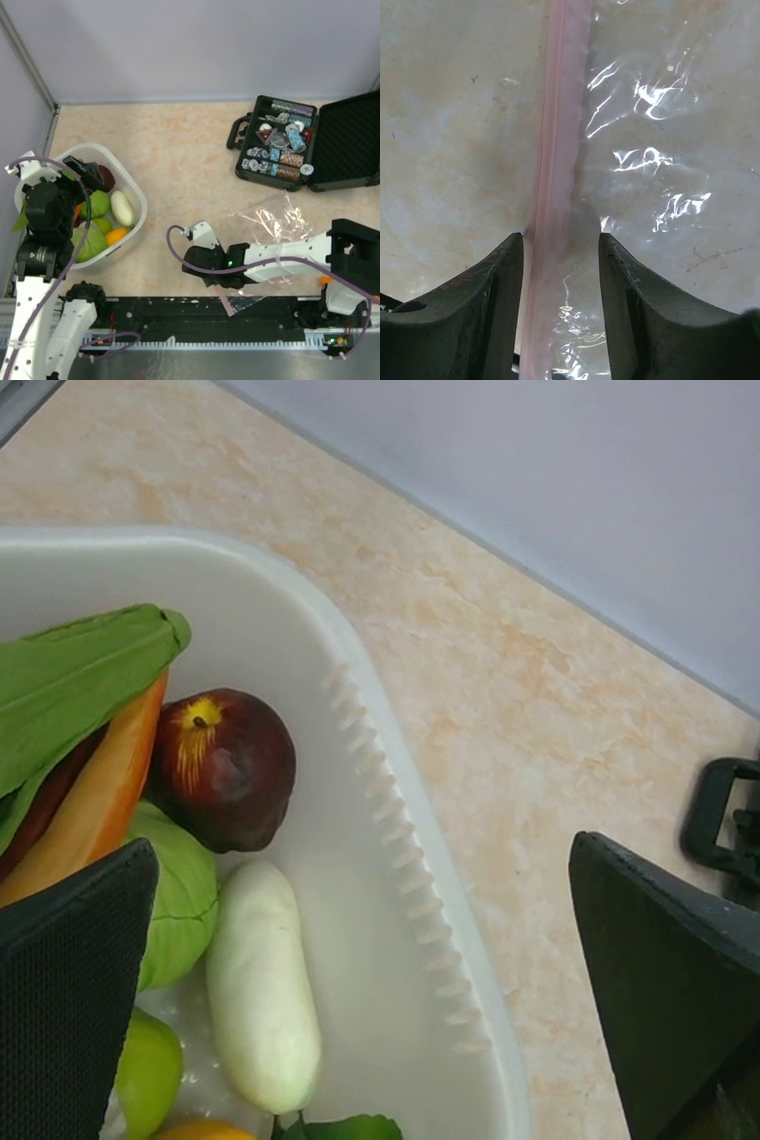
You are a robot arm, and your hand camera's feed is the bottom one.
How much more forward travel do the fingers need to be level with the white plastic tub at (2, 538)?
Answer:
About 17 centimetres
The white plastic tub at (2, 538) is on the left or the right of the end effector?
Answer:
Left
